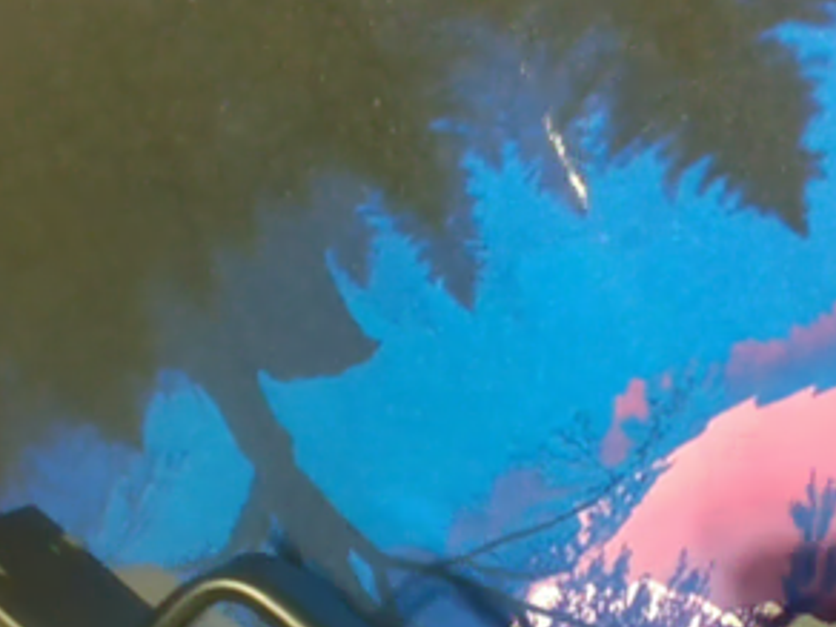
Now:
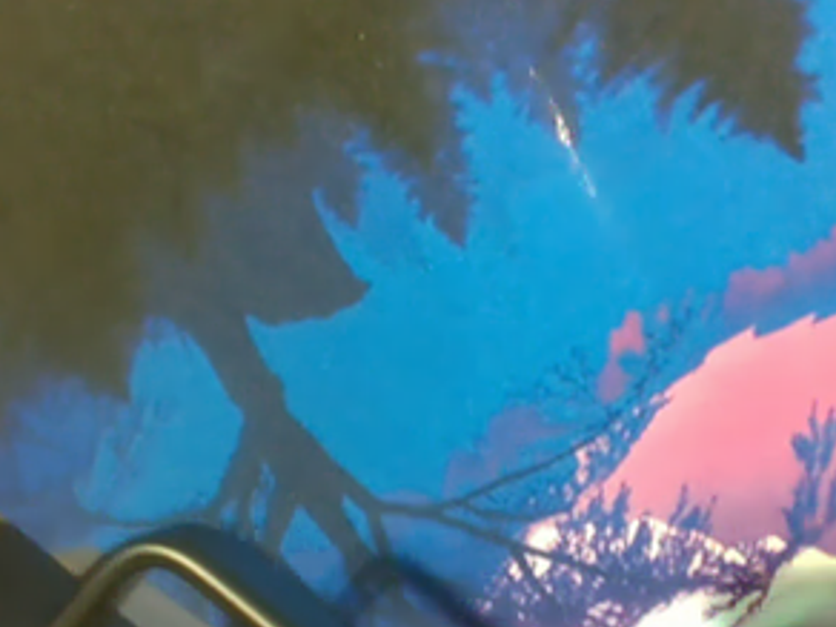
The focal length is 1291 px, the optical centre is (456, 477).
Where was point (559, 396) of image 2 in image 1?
[563, 458]
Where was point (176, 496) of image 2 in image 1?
[186, 546]
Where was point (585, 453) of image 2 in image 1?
[587, 515]
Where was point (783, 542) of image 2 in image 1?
[779, 608]
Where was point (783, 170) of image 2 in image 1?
[786, 245]
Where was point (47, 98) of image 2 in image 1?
[66, 154]
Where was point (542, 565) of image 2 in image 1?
[543, 623]
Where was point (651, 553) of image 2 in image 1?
[649, 615]
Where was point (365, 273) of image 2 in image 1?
[374, 332]
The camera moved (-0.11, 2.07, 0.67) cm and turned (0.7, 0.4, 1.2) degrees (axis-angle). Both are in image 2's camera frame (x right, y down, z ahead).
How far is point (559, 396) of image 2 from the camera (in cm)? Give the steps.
In image 1: (563, 458)
Lens distortion: small
With the camera's turn undone = (563, 458) rotated by (-0.7, -0.4, -1.2) degrees = (554, 472)
Parallax in y = 472 − 396 = 76 px
Pixels from centre = 472 − 477 = -5 px
Depth = (focal length × move down − pixels from centre × move ahead) ÷ parallax = (1291 × 2.07 − (-5) × 0.67) ÷ 76 = (2672.37 − (-3.35)) ÷ 76 = 2675.72 ÷ 76 = 35.2 cm
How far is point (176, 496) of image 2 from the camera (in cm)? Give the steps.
In image 1: (186, 546)
Lens distortion: small
With the camera's turn undone = (186, 546) rotated by (-0.7, -0.4, -1.2) degrees = (178, 568)
Parallax in y = 568 − 496 = 72 px
Pixels from centre = 568 − 477 = 91 px
Depth = (focal length × move down − pixels from centre × move ahead) ÷ parallax = (1291 × 2.07 − 91 × 0.67) ÷ 72 = (2672.37 − 60.97) ÷ 72 = 2611.4 ÷ 72 = 36.3 cm
